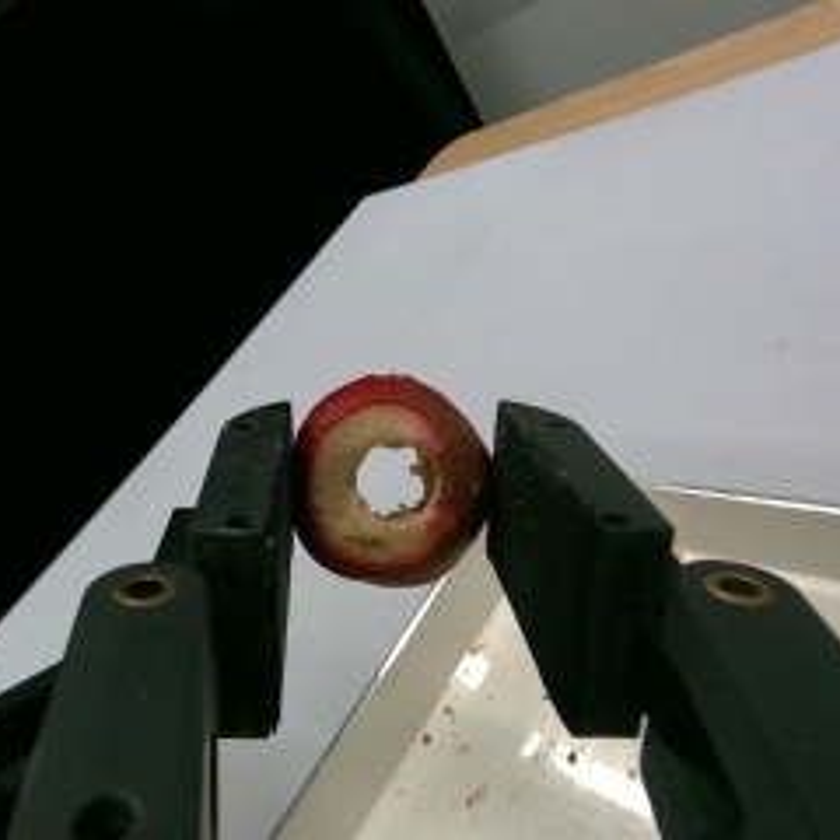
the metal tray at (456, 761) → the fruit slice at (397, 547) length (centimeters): 13
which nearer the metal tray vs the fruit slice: fruit slice
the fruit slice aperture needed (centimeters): 2
